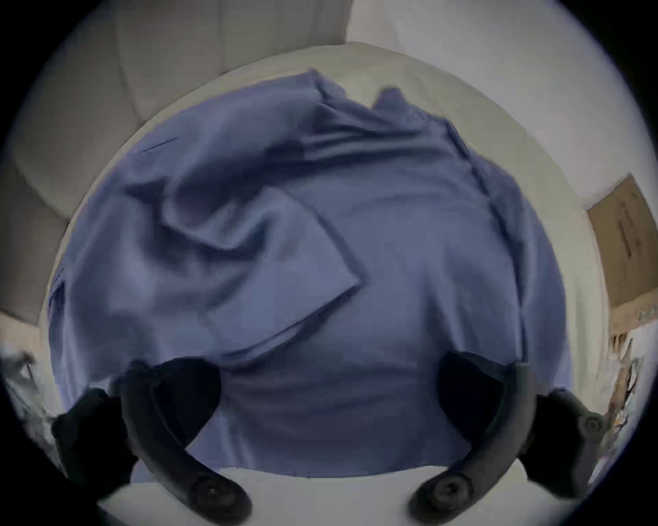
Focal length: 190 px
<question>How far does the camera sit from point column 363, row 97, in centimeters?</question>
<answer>15.0 centimeters or so.</answer>
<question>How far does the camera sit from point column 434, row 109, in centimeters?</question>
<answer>16.7 centimeters or so.</answer>
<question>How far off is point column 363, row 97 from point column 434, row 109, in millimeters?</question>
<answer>Roughly 98 millimeters.</answer>
